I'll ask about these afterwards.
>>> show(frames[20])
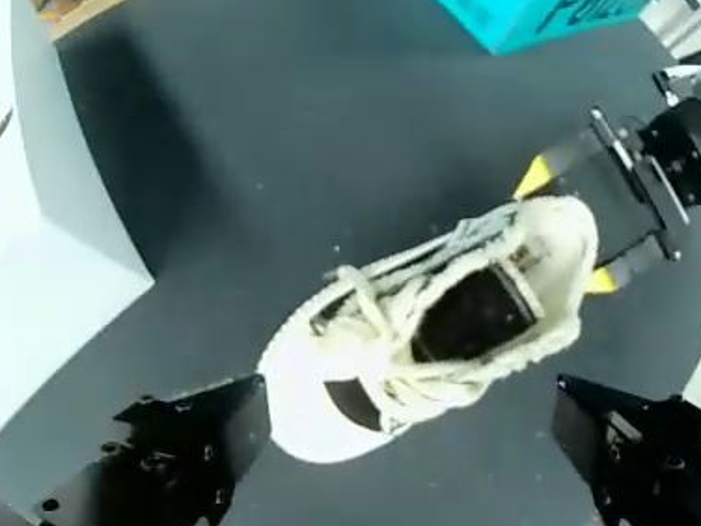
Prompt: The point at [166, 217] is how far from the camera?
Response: 0.261 meters.

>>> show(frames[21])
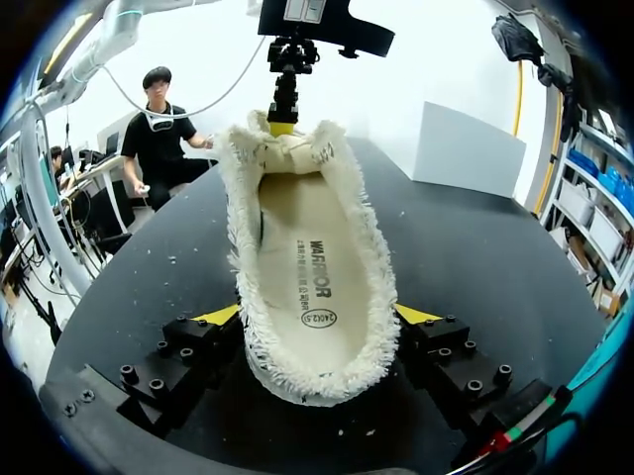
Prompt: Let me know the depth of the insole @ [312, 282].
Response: Estimated at 0.118 meters.

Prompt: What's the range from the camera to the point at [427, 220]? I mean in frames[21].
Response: Estimated at 0.223 meters.

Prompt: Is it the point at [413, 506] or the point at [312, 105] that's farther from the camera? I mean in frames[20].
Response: It's the point at [312, 105].

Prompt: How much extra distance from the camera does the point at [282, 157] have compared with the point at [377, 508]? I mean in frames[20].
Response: My estimate is 0.045 meters.

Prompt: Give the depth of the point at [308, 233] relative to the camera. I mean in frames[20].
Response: Around 0.277 meters.

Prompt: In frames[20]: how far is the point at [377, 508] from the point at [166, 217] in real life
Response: 0.253 meters

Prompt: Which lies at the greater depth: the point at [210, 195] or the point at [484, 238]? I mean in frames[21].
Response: The point at [210, 195] lies farther out.

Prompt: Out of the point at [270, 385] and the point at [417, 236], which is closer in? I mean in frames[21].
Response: Should be the point at [270, 385].

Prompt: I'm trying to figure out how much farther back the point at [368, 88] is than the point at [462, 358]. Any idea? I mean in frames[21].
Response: It's 0.727 meters deeper.

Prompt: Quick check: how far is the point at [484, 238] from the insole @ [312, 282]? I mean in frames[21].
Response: Around 0.221 meters, point to point.

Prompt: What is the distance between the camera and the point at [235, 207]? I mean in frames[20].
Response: Looks like 0.272 meters.

